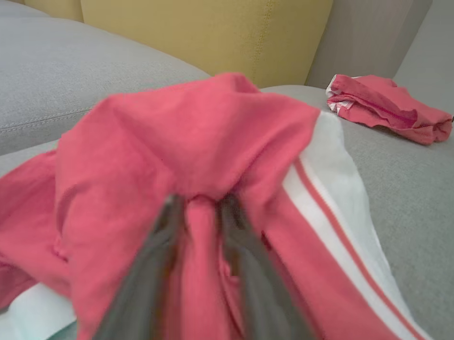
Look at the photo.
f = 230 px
Between the grey ottoman @ (29, 70) and the garment @ (368, 101), the one more in the foreground is the garment.
End to end, the garment @ (368, 101) spans about 0.177 meters.
